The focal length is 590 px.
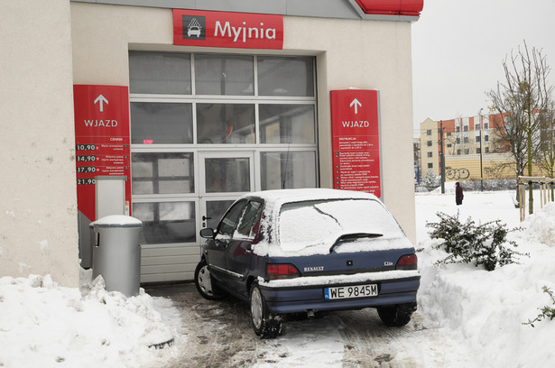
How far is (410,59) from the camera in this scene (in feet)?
37.6

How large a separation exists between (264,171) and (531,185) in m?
8.12

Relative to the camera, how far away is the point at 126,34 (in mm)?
9906

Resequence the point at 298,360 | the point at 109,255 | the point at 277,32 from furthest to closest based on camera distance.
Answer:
the point at 277,32, the point at 109,255, the point at 298,360

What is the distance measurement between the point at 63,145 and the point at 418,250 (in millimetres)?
5218

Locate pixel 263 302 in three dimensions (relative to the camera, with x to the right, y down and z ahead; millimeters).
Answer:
(-145, 1191, 5891)

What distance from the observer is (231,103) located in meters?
11.0

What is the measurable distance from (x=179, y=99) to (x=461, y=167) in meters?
71.4

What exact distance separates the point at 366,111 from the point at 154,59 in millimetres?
4033

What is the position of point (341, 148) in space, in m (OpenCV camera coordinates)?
(1.20, -0.67, 10.98)

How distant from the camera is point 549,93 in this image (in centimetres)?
1983

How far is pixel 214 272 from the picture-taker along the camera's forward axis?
8.09 meters

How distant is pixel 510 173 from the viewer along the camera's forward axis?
63844 mm

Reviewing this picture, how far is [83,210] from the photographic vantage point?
958 centimetres

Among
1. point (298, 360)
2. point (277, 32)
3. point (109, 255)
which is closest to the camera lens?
point (298, 360)

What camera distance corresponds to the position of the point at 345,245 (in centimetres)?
589

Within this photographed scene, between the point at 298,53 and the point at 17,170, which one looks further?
the point at 298,53

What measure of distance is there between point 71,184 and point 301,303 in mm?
2817

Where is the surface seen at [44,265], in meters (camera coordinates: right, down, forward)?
(-2.46, 0.86, 6.19)

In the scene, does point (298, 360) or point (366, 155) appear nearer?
point (298, 360)

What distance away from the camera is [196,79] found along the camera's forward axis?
10805 millimetres

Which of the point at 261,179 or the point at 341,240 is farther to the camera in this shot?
the point at 261,179

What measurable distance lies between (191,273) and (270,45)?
4.36 m
